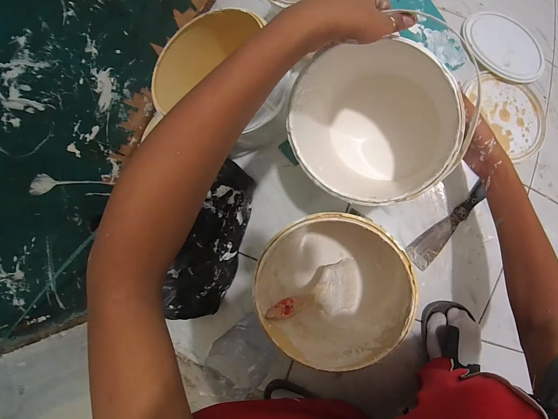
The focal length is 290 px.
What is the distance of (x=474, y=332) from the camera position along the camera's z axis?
375mm

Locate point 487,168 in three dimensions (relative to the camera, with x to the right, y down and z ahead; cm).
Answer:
(26.3, -6.2, 30.5)

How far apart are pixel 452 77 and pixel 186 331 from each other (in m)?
0.64

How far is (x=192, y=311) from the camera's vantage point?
0.51 m

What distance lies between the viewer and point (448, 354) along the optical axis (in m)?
0.37

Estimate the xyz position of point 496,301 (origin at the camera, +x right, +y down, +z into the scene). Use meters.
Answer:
(0.378, 0.158, 0.393)

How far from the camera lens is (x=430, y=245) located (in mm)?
433

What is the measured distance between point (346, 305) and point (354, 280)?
4.5 centimetres

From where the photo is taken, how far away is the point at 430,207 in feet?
1.43

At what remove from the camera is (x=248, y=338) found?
18.15 inches

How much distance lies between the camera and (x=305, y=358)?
0.31m

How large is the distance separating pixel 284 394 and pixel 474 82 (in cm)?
69.0

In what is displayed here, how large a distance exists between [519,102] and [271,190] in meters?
0.49

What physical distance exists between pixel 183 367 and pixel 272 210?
41.7 cm

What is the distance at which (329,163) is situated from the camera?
434mm

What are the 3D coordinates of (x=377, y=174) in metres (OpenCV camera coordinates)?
(0.143, -0.053, 0.413)

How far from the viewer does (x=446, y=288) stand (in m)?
0.42

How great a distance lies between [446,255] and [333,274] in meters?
0.20
